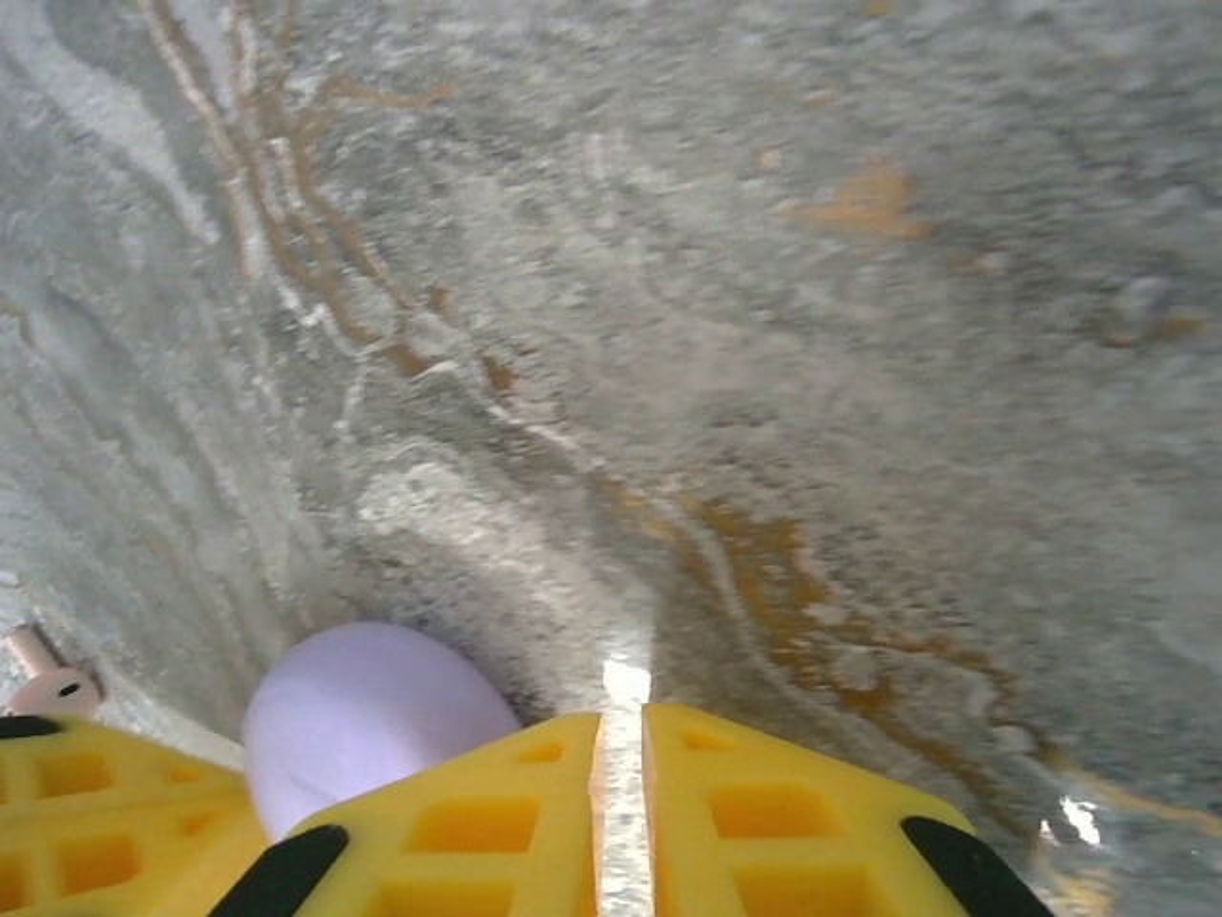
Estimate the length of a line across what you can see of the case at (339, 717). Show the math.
Physical span ≈ 3.7 cm
Edge pixels: (245, 760), (466, 660)
Span in the image = sqrt((466 - 245)^2 + (760 - 660)^2) = 243 px
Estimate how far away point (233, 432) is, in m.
0.124
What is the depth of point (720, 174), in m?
0.076
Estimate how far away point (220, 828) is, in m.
0.119
